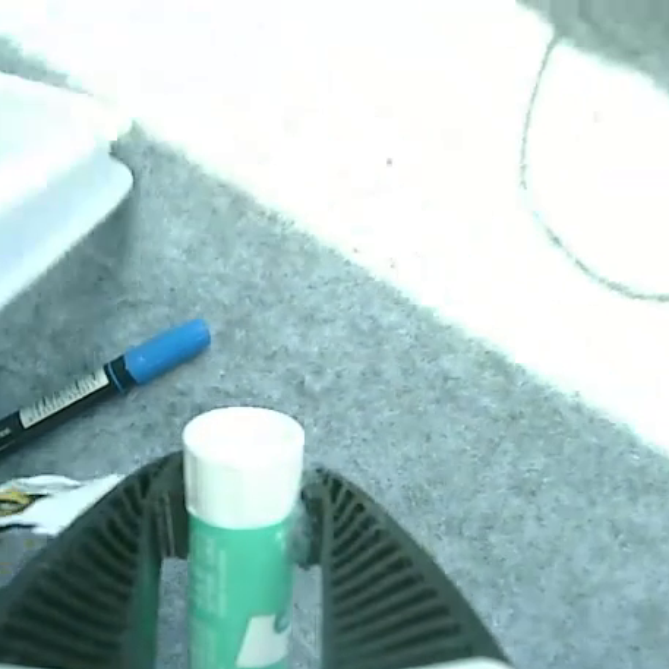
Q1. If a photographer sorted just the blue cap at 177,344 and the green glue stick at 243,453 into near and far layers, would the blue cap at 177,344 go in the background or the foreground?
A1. the background

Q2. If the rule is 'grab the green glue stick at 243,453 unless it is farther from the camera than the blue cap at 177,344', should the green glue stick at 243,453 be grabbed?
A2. yes

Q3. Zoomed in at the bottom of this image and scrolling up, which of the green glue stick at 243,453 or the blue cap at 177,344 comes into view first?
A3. the green glue stick

